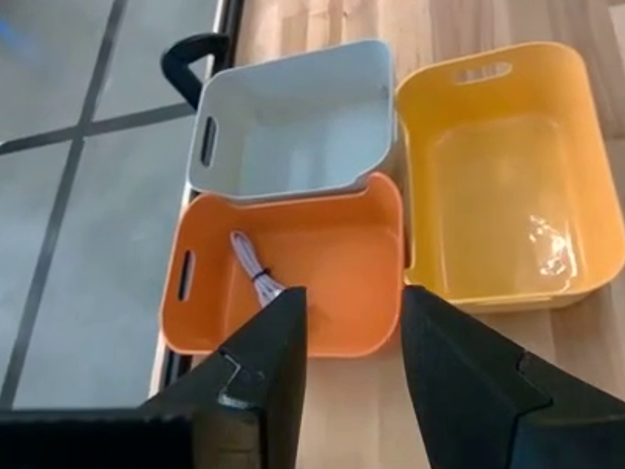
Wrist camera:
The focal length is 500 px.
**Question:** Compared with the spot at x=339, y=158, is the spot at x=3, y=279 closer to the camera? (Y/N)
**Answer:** N

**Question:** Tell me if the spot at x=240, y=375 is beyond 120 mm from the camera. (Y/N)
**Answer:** N

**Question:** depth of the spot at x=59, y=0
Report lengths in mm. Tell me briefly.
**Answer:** Depth: 2831 mm.

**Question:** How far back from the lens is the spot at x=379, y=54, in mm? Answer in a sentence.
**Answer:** Its depth is about 466 mm.

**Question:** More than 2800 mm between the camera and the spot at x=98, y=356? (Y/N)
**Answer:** N

